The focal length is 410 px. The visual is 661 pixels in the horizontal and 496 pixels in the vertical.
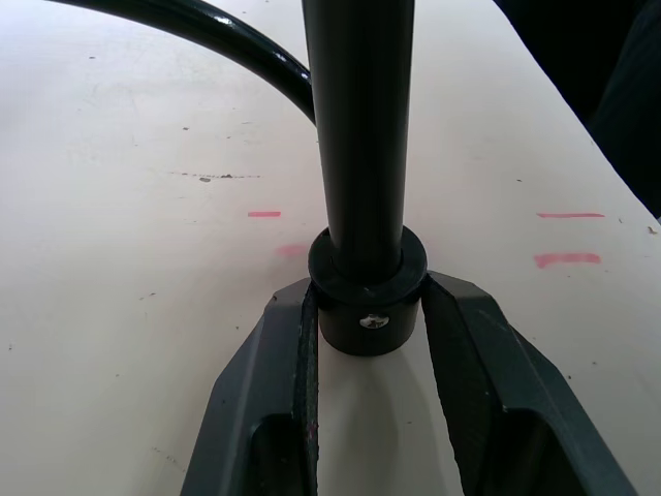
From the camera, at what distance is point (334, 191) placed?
7.8cm

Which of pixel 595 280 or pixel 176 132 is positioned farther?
pixel 176 132

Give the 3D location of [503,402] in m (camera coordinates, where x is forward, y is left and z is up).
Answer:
(0.060, -0.024, -0.023)

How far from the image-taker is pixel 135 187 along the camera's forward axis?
0.490 feet

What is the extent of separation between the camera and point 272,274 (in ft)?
0.400

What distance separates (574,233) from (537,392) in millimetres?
92

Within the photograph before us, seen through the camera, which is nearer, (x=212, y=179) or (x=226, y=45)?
(x=226, y=45)

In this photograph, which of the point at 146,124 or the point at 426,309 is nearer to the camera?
the point at 426,309

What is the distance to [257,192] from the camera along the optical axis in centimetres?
14.7

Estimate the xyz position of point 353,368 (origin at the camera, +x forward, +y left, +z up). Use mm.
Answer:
(104, -5, -31)

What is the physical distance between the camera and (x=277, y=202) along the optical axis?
144 millimetres

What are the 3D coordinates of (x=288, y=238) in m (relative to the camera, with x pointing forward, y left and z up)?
(0.132, 0.015, 0.002)

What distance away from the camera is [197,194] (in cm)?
14.7

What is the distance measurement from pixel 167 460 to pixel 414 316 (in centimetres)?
6.4

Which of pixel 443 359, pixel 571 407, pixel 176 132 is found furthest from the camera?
pixel 176 132

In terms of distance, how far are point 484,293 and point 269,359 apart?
0.139 feet

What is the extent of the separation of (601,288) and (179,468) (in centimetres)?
12.1

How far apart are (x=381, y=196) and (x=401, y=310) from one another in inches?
1.09

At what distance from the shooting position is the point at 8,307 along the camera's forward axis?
0.114 m

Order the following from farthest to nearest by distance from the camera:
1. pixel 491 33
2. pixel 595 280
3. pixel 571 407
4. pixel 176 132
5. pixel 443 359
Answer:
pixel 491 33 → pixel 176 132 → pixel 595 280 → pixel 443 359 → pixel 571 407

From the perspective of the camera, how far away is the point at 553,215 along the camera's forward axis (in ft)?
0.462

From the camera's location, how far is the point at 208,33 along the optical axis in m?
0.077

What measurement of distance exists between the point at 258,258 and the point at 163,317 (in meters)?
0.032
